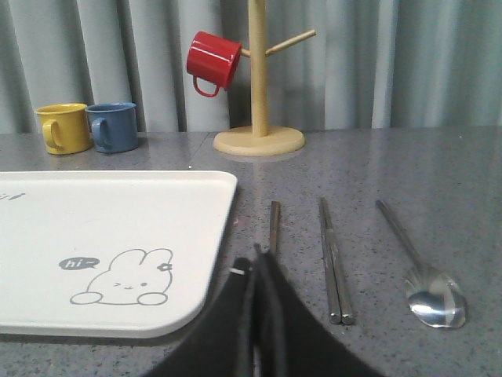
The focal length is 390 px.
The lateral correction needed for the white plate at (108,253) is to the left.
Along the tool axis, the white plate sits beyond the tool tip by 18 centimeters.
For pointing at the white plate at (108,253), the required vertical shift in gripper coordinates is down.
